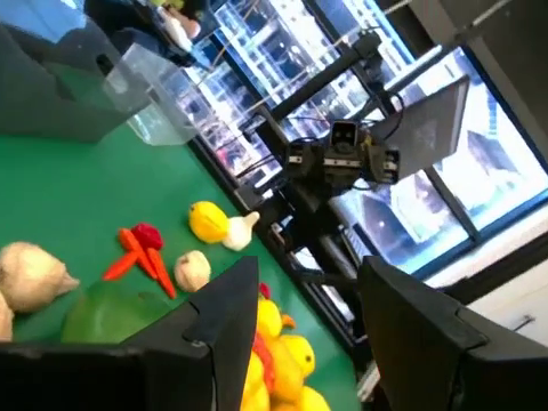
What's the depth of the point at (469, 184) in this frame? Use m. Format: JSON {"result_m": 3.28}
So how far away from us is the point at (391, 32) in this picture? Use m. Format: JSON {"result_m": 3.05}
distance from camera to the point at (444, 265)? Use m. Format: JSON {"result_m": 3.33}
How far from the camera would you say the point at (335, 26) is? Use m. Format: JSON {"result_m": 3.10}
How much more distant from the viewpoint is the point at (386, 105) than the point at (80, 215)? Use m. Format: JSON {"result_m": 0.92}
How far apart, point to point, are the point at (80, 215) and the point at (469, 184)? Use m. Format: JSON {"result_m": 3.51}
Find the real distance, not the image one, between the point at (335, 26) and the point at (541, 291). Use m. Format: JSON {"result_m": 2.66}
